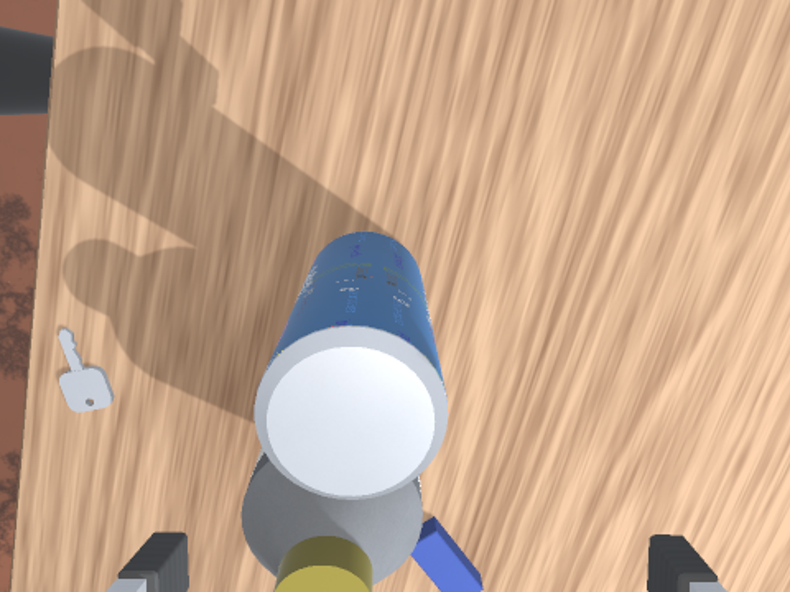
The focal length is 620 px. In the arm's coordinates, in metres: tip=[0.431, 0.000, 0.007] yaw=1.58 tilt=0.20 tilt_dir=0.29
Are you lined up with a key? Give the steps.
Key: pixel (83, 379)
Spot straight below the gripper: (411, 466)
Gap right in the picture ≈ -0.151 m
Gap up in the picture ≈ -0.032 m, after correcting for the viewing angle (in raw pixels, the point is above the landing spot)
Picture right, in the arm's axes = (cos(yaw), sin(yaw)) = (cos(1.58), sin(1.58)) = (-0.009, 1.000)
Picture up, in the arm's axes = (-sin(yaw), cos(yaw)) = (-1.000, -0.009)
Move = gap right · picture right + gap up · picture up = -0.151 · (-0.009, 1.000) + (-0.032) · (-1.000, -0.009) = (0.033, -0.151) m
Goal = tip + move = (0.431, 0.000) + (0.033, -0.151) = (0.464, -0.151) m
Distance to move = √(0.033² + (-0.151)²) = 0.155 m
Lined up (within 0.02 m)? 0.155 ≥ 0.02, so no
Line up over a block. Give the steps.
Block: pixel (445, 559)
Spot straight below the gripper: (411, 466)
Gap right in the picture ≈ 0.024 m
Gap up in the picture ≈ -0.135 m
Picture right, in the arm's axes = (cos(yaw), sin(yaw)) = (cos(1.58), sin(1.58)) = (-0.009, 1.000)
Picture up, in the arm's axes = (-sin(yaw), cos(yaw)) = (-1.000, -0.009)
Move = gap right · picture right + gap up · picture up = 0.024 · (-0.009, 1.000) + (-0.135) · (-1.000, -0.009) = (0.135, 0.025) m
Goal = tip + move = (0.431, 0.000) + (0.135, 0.025) = (0.566, 0.025) m
Distance to move = √(0.135² + 0.025²) = 0.137 m
Lined up to begin with (within 0.02 m)? 0.137 ≥ 0.02, so no
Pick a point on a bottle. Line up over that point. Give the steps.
Bottle: pixel (328, 533)
Spot straight below the gripper: (411, 466)
Gap right in the picture ≈ -0.025 m
Gap up in the picture ≈ -0.034 m
Picture right, in the arm's axes = (cos(yaw), sin(yaw)) = (cos(1.58), sin(1.58)) = (-0.009, 1.000)
Picture up, in the arm's axes = (-sin(yaw), cos(yaw)) = (-1.000, -0.009)
Move = gap right · picture right + gap up · picture up = -0.025 · (-0.009, 1.000) + (-0.034) · (-1.000, -0.009) = (0.034, -0.025) m
Goal = tip + move = (0.431, 0.000) + (0.034, -0.025) = (0.465, -0.025) m
Distance to move = √(0.034² + (-0.025)²) = 0.042 m
Lined up to begin with (within 0.02 m)? 0.042 ≥ 0.02, so no
